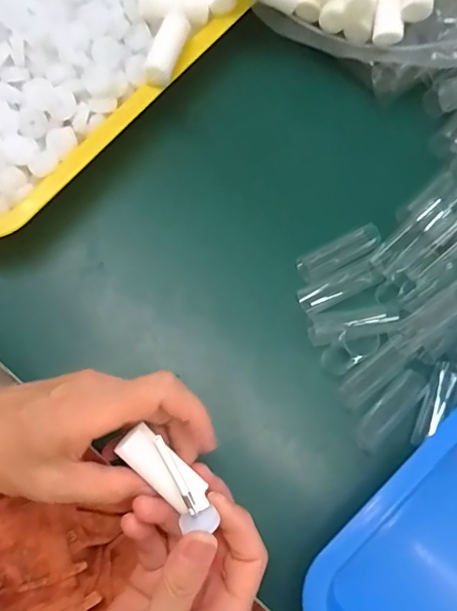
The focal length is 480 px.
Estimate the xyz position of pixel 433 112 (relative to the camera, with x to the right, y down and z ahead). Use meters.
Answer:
(0.158, -0.147, 0.396)

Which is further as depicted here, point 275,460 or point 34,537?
point 34,537

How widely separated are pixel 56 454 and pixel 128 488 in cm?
4.5

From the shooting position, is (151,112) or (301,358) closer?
(301,358)

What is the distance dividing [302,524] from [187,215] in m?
0.23

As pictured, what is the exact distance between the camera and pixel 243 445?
0.32 meters

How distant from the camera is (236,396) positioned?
32.7 centimetres

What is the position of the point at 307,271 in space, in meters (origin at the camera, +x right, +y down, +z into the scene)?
(0.056, -0.022, 0.350)

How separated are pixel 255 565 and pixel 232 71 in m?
0.35

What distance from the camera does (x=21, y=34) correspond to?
13.55 inches

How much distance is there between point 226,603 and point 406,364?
188mm

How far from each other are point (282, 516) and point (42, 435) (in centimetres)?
17.1

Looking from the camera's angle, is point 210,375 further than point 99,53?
No

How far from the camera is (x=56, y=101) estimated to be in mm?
348

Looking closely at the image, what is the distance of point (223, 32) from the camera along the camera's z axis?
0.39 meters

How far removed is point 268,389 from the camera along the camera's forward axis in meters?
0.33

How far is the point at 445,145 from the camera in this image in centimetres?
38.4

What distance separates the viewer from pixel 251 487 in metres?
0.31

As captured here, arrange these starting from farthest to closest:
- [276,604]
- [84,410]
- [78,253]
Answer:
[78,253] → [276,604] → [84,410]

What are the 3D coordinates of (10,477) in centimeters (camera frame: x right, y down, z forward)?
(-10.8, 8.5, 22.7)

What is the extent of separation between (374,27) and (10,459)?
0.37 m

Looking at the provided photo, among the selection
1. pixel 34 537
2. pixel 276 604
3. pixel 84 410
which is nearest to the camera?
pixel 84 410

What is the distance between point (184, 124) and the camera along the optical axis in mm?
387
